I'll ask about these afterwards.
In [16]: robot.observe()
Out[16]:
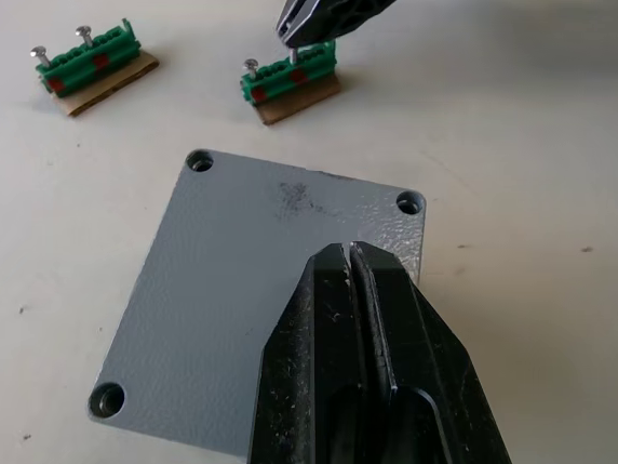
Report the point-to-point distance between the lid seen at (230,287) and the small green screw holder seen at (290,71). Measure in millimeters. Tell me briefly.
~122 millimetres
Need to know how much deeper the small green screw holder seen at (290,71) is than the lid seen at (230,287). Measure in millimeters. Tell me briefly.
85 millimetres.
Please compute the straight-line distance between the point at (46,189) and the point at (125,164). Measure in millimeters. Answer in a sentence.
That's roughly 34 millimetres.
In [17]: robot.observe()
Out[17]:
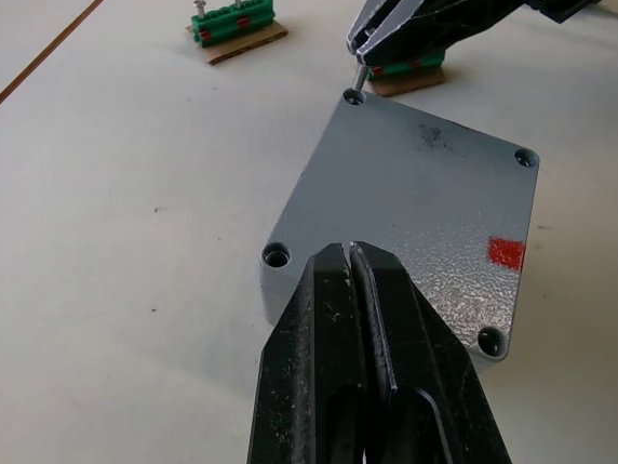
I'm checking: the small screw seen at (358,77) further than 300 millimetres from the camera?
Nope
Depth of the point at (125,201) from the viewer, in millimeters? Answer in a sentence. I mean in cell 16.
The camera is 180 millimetres from the point at (125,201).
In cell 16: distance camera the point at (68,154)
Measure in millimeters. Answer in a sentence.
The depth is 189 millimetres.
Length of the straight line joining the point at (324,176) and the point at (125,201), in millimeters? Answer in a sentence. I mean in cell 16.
I'd say 101 millimetres.
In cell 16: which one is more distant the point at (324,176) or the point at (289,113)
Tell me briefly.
The point at (289,113), by depth.
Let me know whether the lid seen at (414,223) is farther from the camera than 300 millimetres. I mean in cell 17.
Nope
